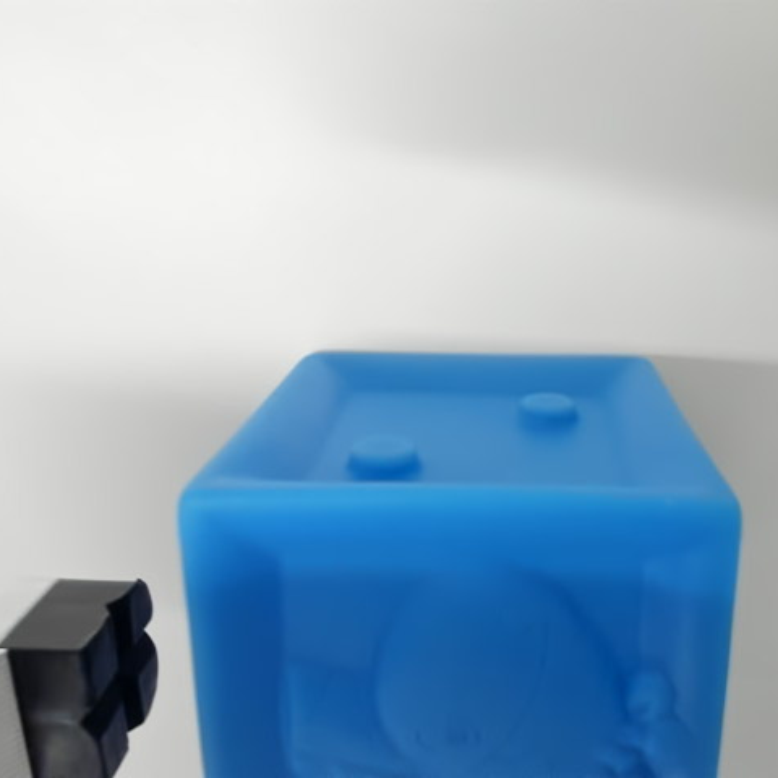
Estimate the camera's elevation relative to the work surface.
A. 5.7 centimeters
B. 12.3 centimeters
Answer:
B. 12.3 centimeters
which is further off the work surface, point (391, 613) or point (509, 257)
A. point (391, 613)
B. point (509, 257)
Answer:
A. point (391, 613)
